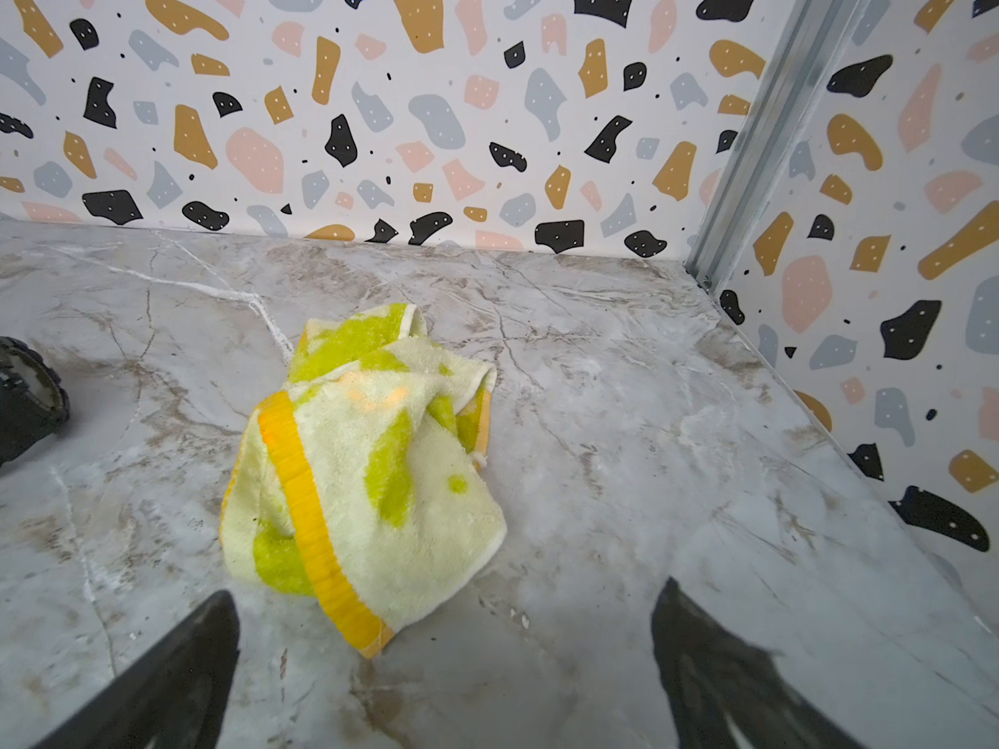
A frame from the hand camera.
the cloth width (real)	4.6 in.
the cloth distance to camera	6.4 in.
